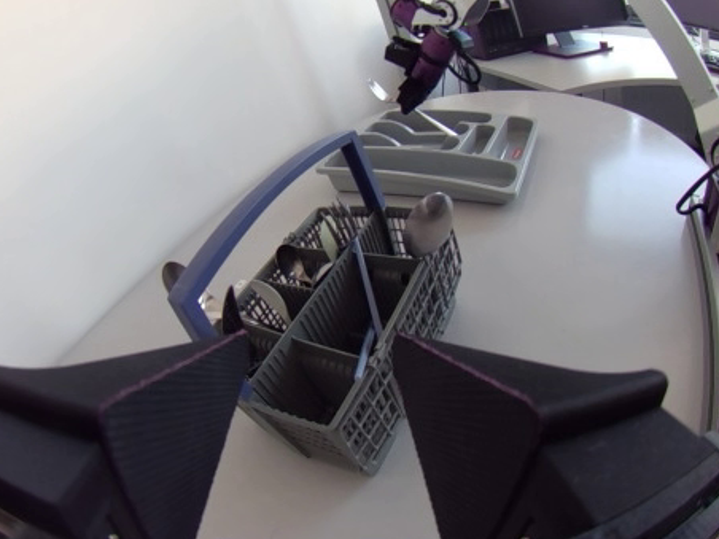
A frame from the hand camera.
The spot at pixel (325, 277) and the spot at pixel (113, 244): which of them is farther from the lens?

That would be the spot at pixel (113, 244).

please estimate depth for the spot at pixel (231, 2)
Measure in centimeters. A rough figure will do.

Somewhere near 66 centimeters.

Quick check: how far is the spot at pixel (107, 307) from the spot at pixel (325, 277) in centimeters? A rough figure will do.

Just about 57 centimeters.

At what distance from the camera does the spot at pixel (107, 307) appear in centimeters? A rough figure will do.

The camera is 60 centimeters from the spot at pixel (107, 307).

